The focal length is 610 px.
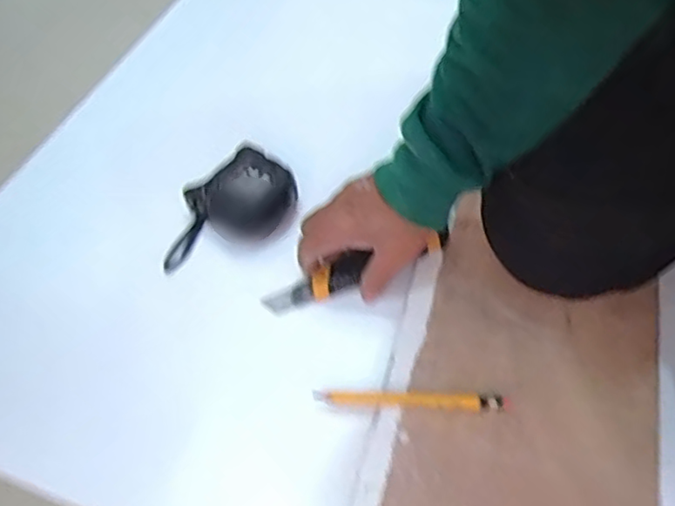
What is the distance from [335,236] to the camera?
1.594ft

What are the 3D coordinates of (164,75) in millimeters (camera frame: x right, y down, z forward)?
(-210, -215, 732)

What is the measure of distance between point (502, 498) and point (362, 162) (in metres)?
0.53

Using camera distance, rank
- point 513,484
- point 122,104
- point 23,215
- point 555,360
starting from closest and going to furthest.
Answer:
point 513,484, point 555,360, point 23,215, point 122,104

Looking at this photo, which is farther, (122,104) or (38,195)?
(122,104)

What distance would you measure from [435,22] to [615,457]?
61.6cm

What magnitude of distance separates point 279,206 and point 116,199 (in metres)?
0.24

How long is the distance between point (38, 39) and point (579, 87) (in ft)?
3.93

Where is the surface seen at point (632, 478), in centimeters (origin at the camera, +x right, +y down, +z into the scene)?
(21.1, 16.1, 43.1)

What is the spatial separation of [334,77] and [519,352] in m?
0.48

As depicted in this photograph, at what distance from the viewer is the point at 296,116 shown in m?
0.80

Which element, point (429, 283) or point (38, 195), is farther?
point (38, 195)

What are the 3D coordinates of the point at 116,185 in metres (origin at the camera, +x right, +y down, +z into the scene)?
(-0.249, -0.076, 0.686)

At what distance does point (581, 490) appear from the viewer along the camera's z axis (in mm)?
425

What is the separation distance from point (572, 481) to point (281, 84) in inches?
22.57

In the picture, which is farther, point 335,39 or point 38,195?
point 335,39

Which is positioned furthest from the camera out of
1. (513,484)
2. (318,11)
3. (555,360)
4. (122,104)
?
(318,11)

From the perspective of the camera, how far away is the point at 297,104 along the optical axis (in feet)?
2.62

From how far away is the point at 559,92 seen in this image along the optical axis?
1.300 feet

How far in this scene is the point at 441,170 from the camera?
1.410 feet

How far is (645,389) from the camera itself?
1.533ft

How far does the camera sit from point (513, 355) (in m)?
0.48

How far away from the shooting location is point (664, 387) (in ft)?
1.54
